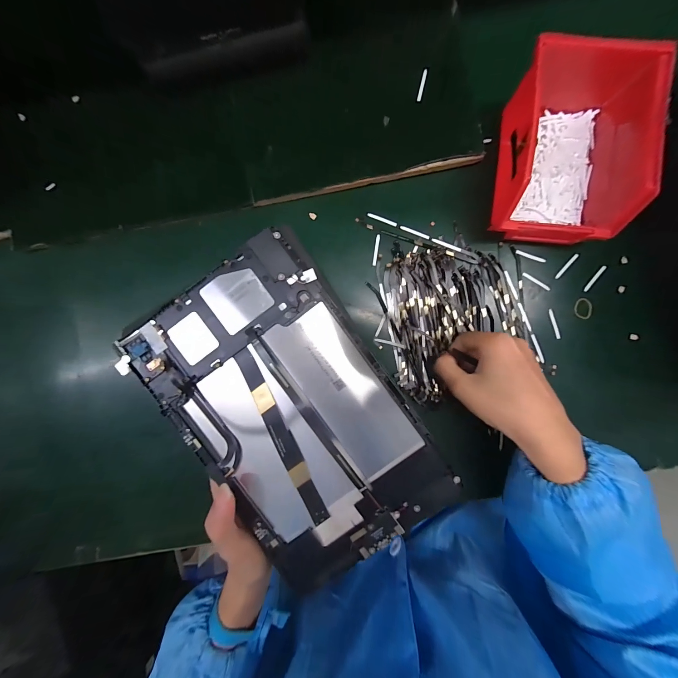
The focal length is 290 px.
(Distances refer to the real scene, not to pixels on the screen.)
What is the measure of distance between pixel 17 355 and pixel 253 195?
0.327m

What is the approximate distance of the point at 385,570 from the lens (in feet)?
0.990

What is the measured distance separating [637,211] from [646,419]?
9.26 inches

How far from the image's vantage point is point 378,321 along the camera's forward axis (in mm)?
306

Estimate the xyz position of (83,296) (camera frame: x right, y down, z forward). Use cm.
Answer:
(-28.2, -4.7, 31.8)

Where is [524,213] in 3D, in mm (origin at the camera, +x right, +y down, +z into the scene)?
(188, -128, 293)

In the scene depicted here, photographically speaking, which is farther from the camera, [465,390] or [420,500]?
[465,390]

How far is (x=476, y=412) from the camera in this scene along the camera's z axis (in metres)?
0.242

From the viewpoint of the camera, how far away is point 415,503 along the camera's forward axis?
0.701 ft

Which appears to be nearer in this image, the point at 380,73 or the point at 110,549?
the point at 380,73

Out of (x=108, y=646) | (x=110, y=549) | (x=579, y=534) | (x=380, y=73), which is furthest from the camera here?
(x=108, y=646)

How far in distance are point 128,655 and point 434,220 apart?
26.98 inches

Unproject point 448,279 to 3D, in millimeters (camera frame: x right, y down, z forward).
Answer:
(113, -61, 299)

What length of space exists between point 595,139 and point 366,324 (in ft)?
0.943

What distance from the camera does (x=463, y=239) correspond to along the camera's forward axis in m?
0.301

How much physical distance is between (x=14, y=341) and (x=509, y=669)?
543 millimetres

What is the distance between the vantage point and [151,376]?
21.6 cm

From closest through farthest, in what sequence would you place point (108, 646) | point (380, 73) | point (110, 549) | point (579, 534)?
1. point (579, 534)
2. point (380, 73)
3. point (110, 549)
4. point (108, 646)

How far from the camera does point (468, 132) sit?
0.943 ft

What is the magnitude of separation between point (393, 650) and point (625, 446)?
0.341 m

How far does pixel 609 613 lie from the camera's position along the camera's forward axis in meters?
0.226

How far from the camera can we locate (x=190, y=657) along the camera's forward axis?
0.244 meters

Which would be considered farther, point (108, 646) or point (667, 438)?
point (108, 646)
